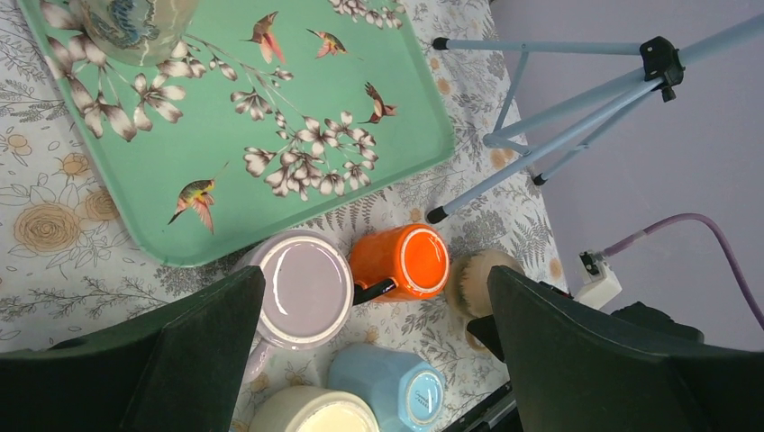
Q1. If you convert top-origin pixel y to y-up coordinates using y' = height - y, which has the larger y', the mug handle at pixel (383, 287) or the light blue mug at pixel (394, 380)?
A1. The mug handle

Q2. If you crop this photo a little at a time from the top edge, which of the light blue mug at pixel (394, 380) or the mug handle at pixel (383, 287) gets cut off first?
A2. The mug handle

